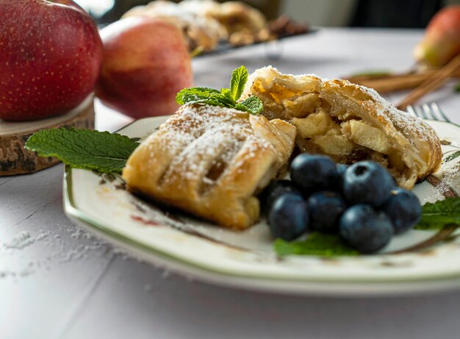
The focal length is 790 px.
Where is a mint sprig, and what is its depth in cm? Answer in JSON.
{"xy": [83, 148], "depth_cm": 31.5}
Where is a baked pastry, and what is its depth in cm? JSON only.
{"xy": [347, 123], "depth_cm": 33.1}
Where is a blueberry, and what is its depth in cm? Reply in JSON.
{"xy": [366, 228], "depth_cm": 26.8}
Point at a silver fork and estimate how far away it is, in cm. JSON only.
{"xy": [428, 112], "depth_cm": 44.6}
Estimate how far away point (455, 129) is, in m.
0.375
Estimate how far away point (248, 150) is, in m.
0.289
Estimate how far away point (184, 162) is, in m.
0.288
